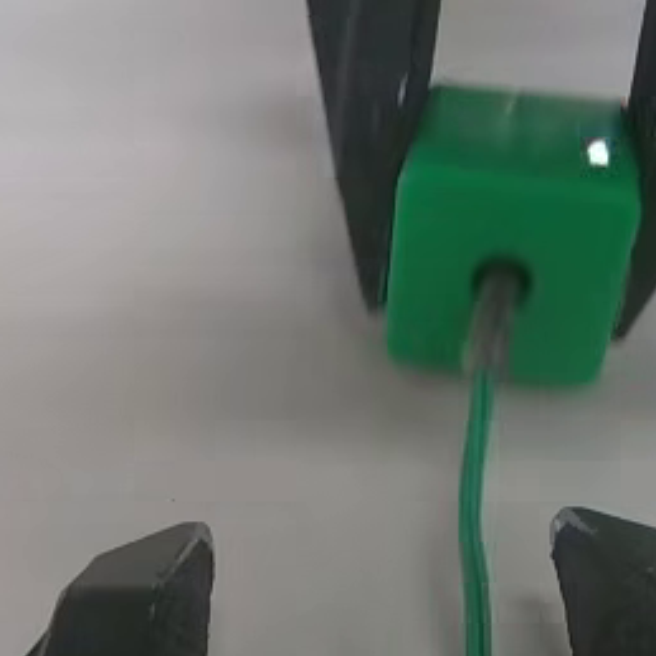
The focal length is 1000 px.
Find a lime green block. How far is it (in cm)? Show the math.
Location: (525, 181)
Opposite edges: (396, 224), (628, 248)
Size in pixels = sqrt((628 - 396)^2 + (248 - 224)^2) = 233 px
Physical size: about 2.6 cm
Depth = focal length * physical size / size in pixels = 1000 * 2.6 / 233 = 11.2 cm
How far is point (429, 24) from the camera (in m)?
0.119
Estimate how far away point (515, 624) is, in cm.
10.5
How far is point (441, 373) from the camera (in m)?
0.133
